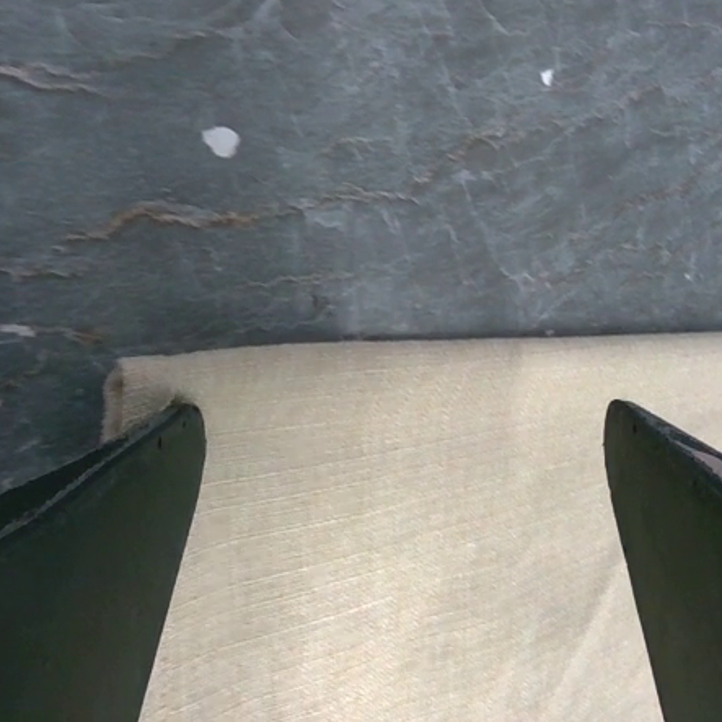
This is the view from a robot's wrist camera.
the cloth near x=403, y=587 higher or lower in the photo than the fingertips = lower
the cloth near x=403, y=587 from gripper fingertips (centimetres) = 7.0
